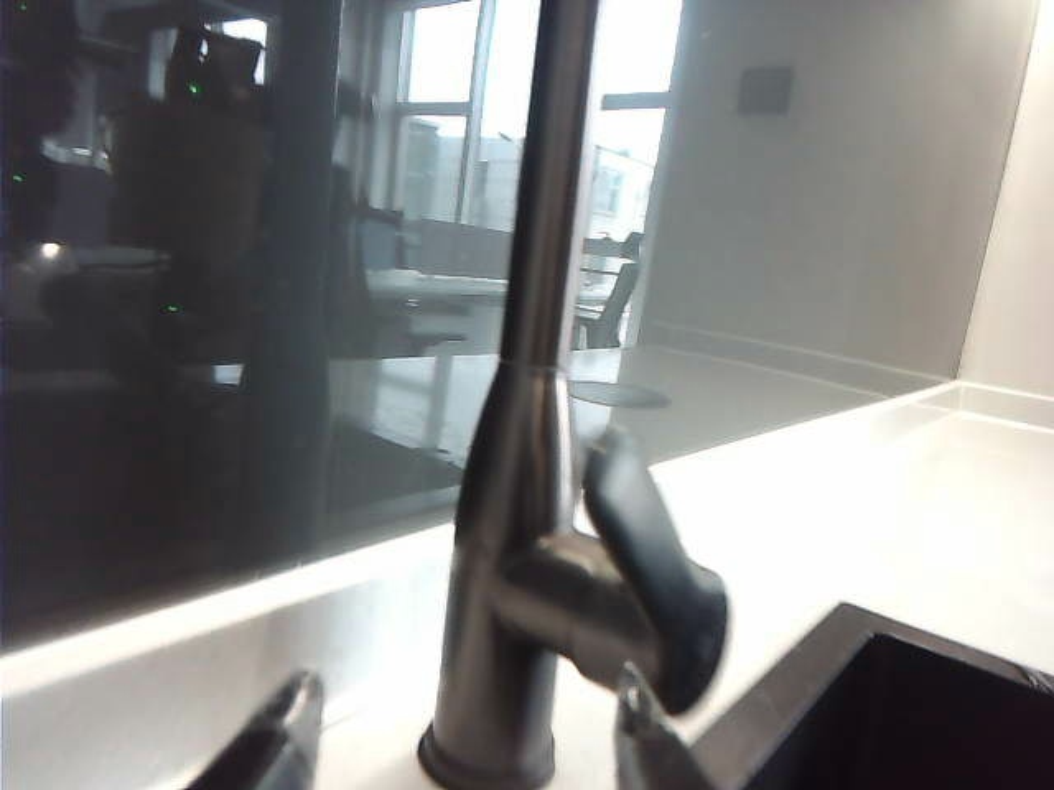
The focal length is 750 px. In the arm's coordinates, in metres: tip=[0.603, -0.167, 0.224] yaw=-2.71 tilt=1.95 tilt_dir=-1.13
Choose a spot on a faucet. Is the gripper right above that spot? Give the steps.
Faucet: at (519, 545)
Spot straight below the gripper: below the image
Error right in the image: about 0.004 m
Error up in the image: about 0.139 m
Image right, in the arm's axes = (cos(yaw), sin(yaw)) = (cos(-2.71), sin(-2.71)) = (-0.908, -0.418)
Image up, in the arm's axes = (-sin(yaw), cos(yaw)) = (0.418, -0.908)
Move = error right * image right + error up * image up = 0.004 * (-0.908, -0.418) + 0.139 * (0.418, -0.908) = (0.054, -0.128) m
New position = tip + move = (0.603, -0.167) + (0.054, -0.128) = (0.657, -0.295) m
Length of the move = sqrt(0.054^2 + (-0.128)^2) = 0.139 m
Lined up (within 0.02 m)? 0.139 >= 0.02, so no
